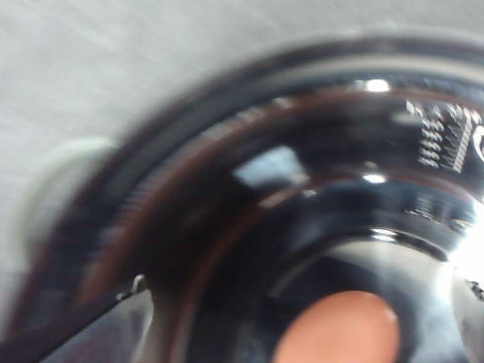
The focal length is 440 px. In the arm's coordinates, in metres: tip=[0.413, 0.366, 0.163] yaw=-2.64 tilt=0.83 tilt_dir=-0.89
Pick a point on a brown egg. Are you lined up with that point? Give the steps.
Brown egg: pixel (336, 349)
Going straight down, the gripper lands at: (326, 319)
Gap right in the picture ≈ 0.004 m
Gap up in the picture ≈ -0.011 m
Picture right, in the arm's axes = (cos(yaw), sin(yaw)) = (cos(-2.64), sin(-2.64)) = (-0.877, -0.481)
Picture up, in the arm's axes = (-sin(yaw), cos(yaw)) = (0.481, -0.877)
Move = gap right × picture right + gap up × picture up = 0.004 × (-0.877, -0.481) + (-0.011) × (0.481, -0.877) = (-0.009, 0.008) m
Target = tip + move = (0.413, 0.366) + (-0.009, 0.008) = (0.404, 0.374) m
Length of the move = √((-0.009)² + 0.008²) = 0.012 m
Lined up (within 0.02 m)? 0.012 < 0.02, so yes
